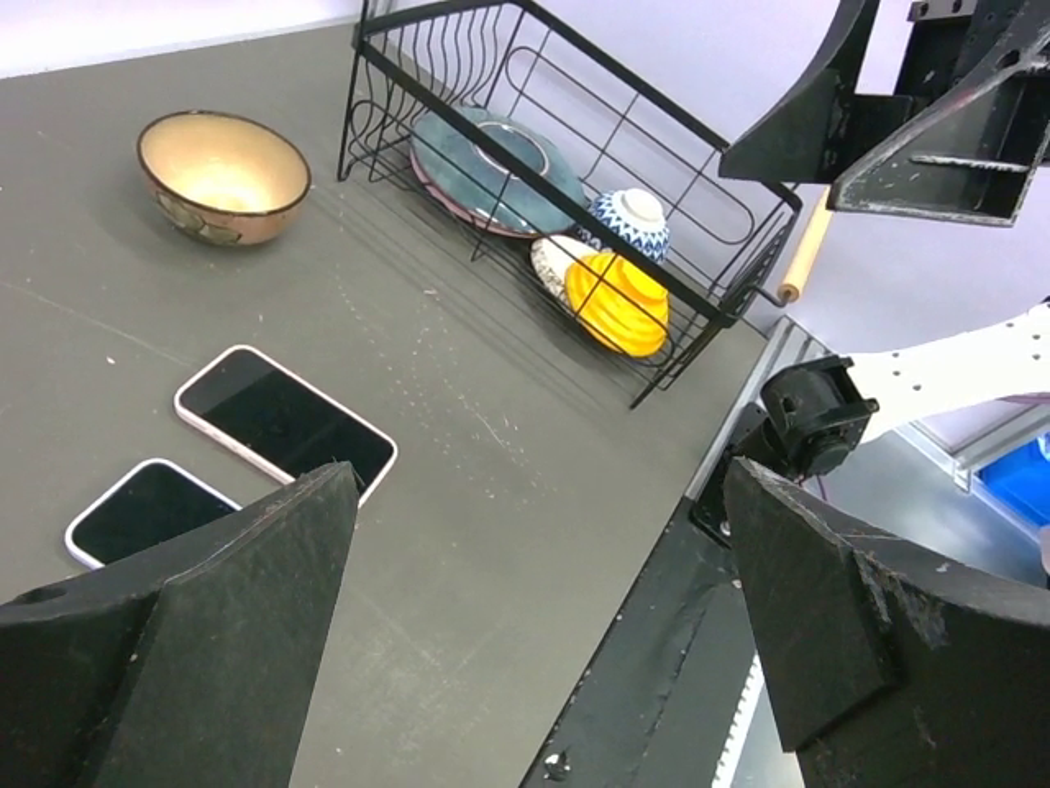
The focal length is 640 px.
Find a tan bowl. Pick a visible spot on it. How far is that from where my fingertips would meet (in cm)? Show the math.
Where the fingertips would meet: pixel (537, 477), depth ≈ 14.9 cm
Tan bowl: pixel (223, 169), depth ≈ 56.4 cm
Ahead = object depth - fingertip depth = 56.4 - 14.9 = 41.5 cm
Right of the fingertips ≈ -27.6 cm
Down from the fingertips ≈ -21.9 cm
Total distance = √(ahead² + right² + down²) = √(41.5² + (-27.6)² + (-21.9)²) = 54.4 cm
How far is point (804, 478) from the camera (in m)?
0.57
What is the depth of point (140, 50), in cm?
66.0
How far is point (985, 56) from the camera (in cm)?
25.9
